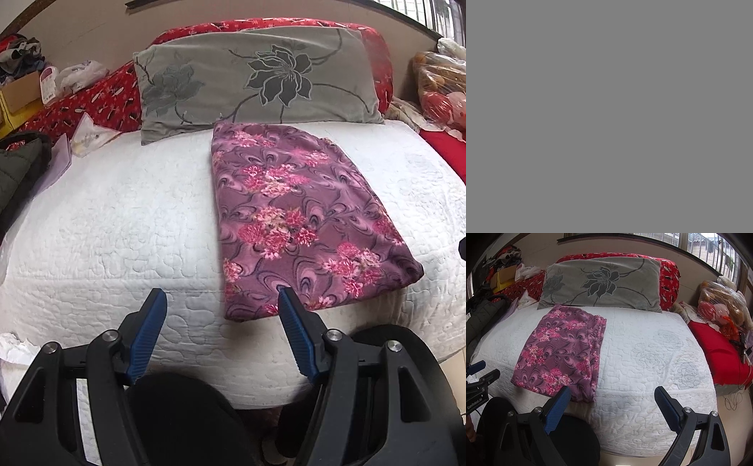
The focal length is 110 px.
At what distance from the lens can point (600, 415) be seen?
198 millimetres

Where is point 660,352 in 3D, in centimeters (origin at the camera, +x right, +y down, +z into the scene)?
(13.9, -0.8, 29.3)

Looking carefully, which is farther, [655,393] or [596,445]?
[596,445]

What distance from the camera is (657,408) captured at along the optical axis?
196 mm

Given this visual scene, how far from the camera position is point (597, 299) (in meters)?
0.446

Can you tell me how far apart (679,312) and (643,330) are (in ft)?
1.793

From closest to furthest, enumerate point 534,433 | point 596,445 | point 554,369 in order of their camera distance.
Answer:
point 534,433 < point 596,445 < point 554,369

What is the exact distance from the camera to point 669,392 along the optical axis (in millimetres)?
215

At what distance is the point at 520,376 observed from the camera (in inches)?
7.12

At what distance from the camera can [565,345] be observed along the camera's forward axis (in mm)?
230

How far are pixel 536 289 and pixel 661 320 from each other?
77.4 cm

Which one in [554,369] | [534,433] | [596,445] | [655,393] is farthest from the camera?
[554,369]

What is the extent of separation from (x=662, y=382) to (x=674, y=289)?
22.96 inches

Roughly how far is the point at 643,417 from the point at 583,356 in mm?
174

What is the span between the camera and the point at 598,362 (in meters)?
0.234

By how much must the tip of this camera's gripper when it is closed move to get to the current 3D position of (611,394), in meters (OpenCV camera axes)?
(-0.001, 0.043, 0.084)

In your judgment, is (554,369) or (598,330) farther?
(598,330)

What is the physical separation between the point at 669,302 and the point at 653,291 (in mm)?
186

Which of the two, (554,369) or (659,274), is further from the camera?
(659,274)

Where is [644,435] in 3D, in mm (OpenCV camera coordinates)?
(70, 167, 179)

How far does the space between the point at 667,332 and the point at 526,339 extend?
1.679ft

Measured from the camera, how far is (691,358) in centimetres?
28.6

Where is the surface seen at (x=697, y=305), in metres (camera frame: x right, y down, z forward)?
(0.836, -0.485, 0.738)

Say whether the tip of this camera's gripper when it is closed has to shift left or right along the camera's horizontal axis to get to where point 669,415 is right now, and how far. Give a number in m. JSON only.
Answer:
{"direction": "right", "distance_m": 0.048}

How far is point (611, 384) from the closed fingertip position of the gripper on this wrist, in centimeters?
10.0

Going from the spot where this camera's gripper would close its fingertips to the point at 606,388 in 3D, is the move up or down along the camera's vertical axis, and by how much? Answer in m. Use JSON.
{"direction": "down", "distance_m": 0.031}

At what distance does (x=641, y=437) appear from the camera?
0.587 ft
